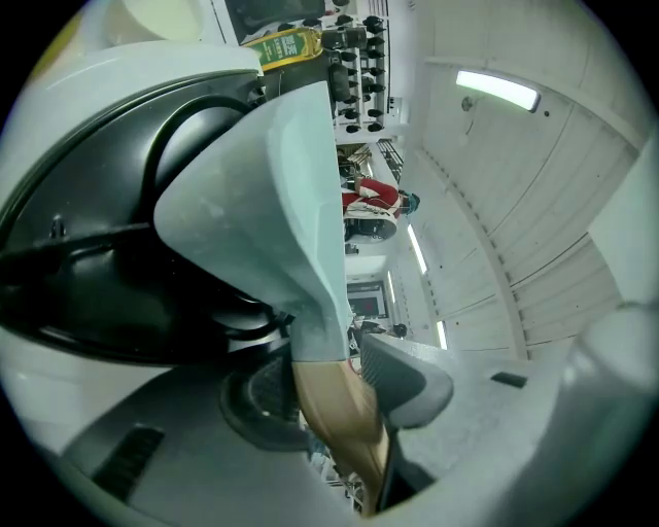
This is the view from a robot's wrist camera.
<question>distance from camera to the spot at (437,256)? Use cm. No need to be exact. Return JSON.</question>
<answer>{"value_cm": 287}</answer>
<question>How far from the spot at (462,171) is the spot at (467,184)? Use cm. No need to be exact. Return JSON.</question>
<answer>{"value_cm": 24}</answer>
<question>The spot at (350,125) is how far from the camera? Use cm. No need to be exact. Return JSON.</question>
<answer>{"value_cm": 210}</answer>
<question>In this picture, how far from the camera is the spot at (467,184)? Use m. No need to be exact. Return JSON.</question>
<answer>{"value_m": 1.72}</answer>
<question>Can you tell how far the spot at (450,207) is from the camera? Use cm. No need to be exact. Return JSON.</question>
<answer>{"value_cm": 223}</answer>
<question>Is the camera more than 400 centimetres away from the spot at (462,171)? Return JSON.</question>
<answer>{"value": false}</answer>
